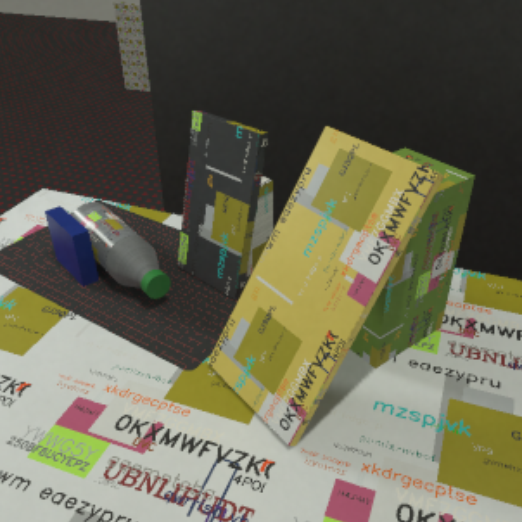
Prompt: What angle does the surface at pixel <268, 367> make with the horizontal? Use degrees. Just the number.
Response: 56

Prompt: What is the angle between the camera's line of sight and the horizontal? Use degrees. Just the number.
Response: 34

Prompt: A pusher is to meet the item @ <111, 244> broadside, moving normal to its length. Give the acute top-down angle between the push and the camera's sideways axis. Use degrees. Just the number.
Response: 37

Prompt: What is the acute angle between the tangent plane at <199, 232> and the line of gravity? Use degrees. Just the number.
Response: 13

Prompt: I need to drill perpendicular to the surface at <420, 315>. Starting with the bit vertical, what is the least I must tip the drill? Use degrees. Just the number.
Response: 90

